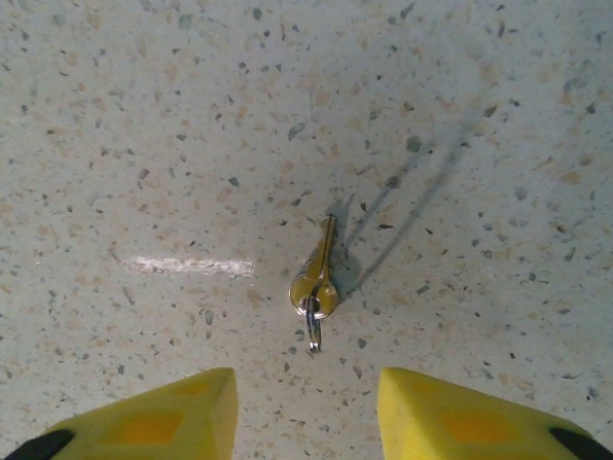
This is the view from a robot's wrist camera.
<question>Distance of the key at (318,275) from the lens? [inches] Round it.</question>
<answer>Along the camera's viewing axis, the key at (318,275) is 4 in out.</answer>
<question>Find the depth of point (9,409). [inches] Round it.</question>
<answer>From where the picture was taken, point (9,409) is about 6 in away.</answer>
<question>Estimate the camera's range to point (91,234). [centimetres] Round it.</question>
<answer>Looking through the camera, point (91,234) is about 12 cm away.</answer>
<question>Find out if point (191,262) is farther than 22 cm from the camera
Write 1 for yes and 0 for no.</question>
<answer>0</answer>
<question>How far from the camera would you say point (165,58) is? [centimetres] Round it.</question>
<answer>In this image, the depth of point (165,58) is roughly 10 cm.</answer>
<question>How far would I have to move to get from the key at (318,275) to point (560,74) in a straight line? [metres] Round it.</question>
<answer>The vector from the key at (318,275) to point (560,74) has a length of 0.07 m.</answer>
